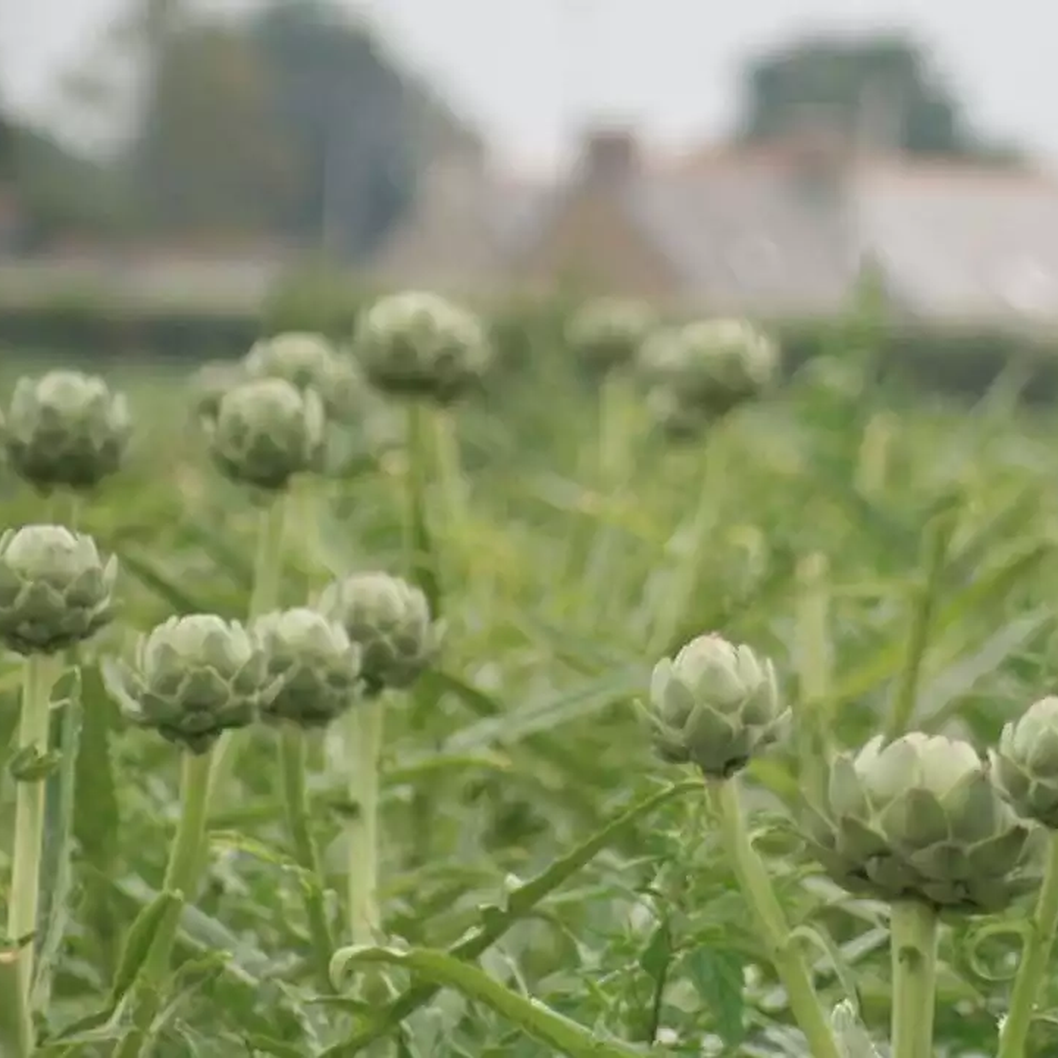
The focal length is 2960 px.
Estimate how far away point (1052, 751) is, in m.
1.45
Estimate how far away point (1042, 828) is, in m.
1.47
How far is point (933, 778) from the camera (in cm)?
142.0
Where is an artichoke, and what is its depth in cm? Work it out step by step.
Location: (920, 828)
Opposite edges: (826, 794), (1033, 877)
Span in the image = √((1033 - 826)² + (877 - 794)²) = 223 px
Actual span ≈ 10.8 cm
Depth = focal length × actual span / span in the image = 2960 × 10.8 / 223 = 143.4 cm
